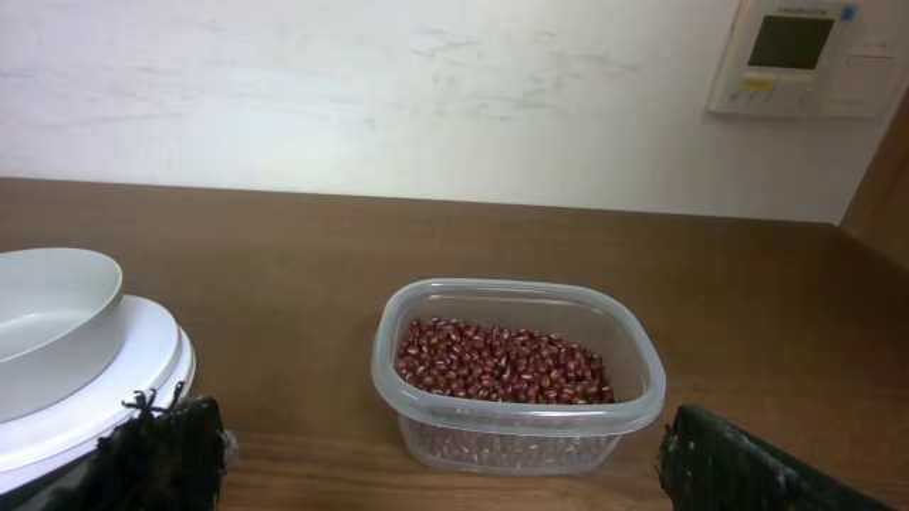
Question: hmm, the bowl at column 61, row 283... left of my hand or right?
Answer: Left, I think.

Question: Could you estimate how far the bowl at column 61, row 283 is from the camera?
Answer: Roughly 30.0 centimetres.

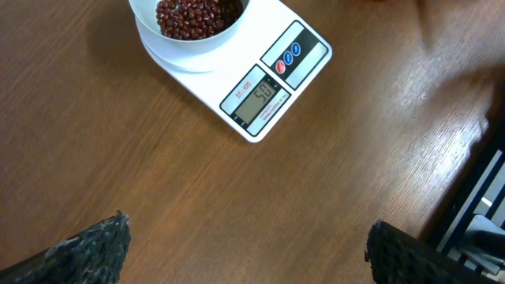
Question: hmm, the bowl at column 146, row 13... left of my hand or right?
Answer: Left, I think.

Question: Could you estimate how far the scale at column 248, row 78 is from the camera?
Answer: Roughly 29.6 centimetres.

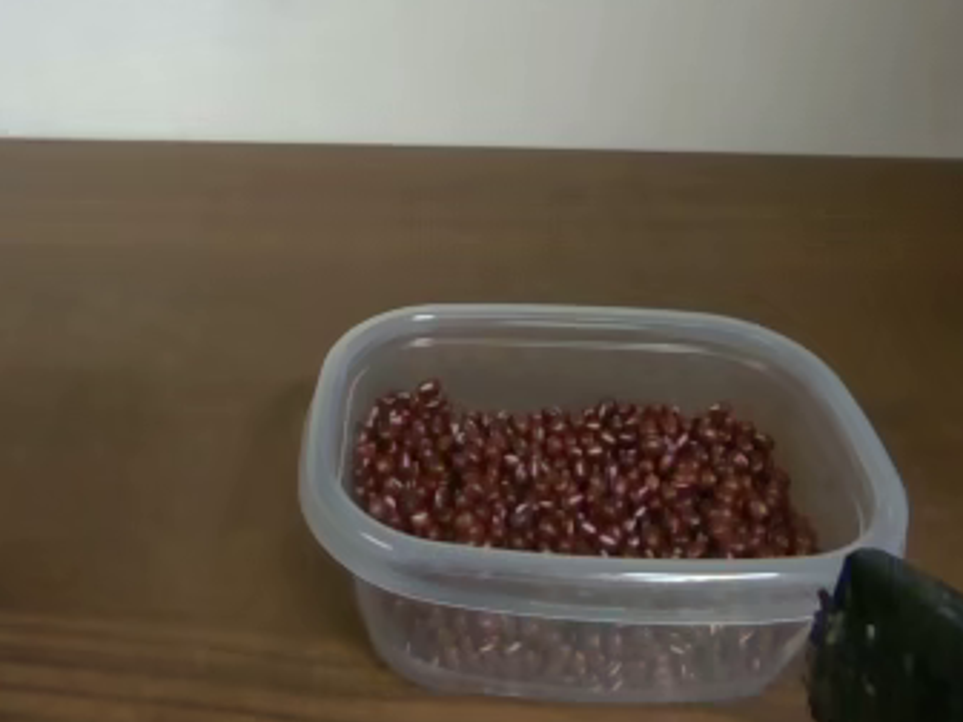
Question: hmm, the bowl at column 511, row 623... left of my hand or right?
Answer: Right, I think.

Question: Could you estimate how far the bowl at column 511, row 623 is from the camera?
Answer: Roughly 23.7 centimetres.

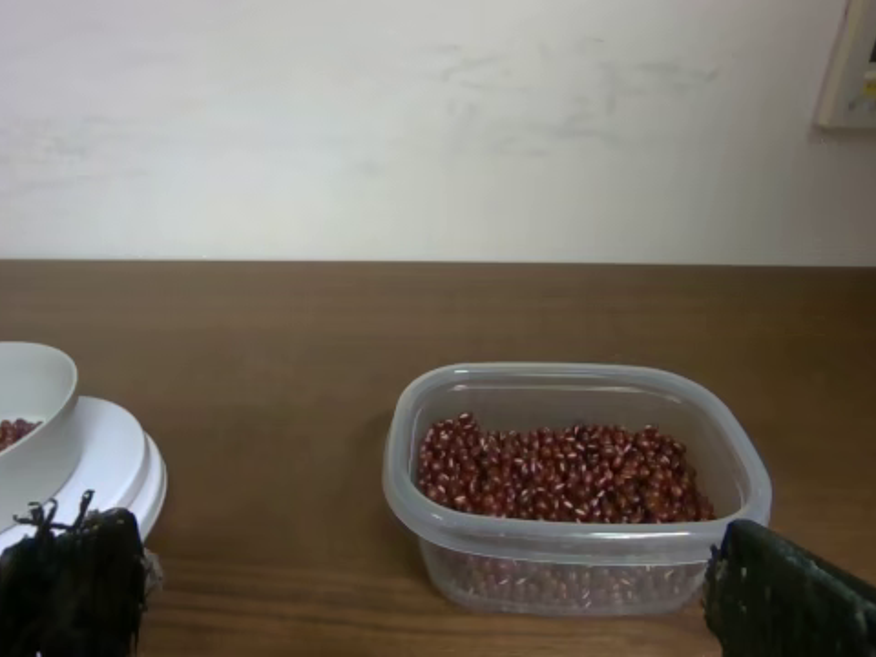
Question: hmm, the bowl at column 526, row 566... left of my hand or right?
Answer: Right, I think.

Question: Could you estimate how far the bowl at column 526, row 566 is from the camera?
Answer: Roughly 23.6 centimetres.

